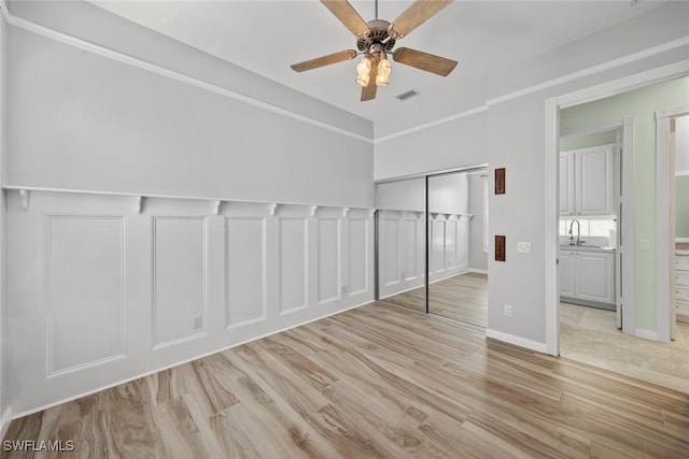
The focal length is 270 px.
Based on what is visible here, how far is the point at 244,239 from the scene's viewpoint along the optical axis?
9.71 feet

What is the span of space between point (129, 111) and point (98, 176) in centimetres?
60

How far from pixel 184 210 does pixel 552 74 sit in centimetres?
375

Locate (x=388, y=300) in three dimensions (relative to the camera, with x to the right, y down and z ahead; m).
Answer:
(0.71, 1.16, 4.45)

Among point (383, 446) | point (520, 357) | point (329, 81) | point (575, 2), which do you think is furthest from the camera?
point (329, 81)

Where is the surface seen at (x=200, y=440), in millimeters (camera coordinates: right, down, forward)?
(-877, 1288, 1658)

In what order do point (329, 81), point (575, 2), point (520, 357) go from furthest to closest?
point (329, 81) > point (520, 357) > point (575, 2)

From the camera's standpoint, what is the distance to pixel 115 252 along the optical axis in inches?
86.7

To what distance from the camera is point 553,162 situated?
2611 mm

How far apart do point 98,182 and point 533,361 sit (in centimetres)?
404

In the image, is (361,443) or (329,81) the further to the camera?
(329,81)

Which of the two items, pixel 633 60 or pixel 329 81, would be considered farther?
pixel 329 81

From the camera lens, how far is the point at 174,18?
2.26 metres

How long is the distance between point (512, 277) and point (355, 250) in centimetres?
207

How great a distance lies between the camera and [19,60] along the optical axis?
6.09 ft

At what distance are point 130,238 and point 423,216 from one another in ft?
11.9

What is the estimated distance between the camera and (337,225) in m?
3.90

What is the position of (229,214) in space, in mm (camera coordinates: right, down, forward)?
(-1197, -157, 2838)

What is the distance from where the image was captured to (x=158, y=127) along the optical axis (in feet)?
7.94

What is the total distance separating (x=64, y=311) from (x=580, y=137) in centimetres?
659

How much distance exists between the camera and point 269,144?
10.4ft

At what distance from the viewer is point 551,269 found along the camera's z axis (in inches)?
103
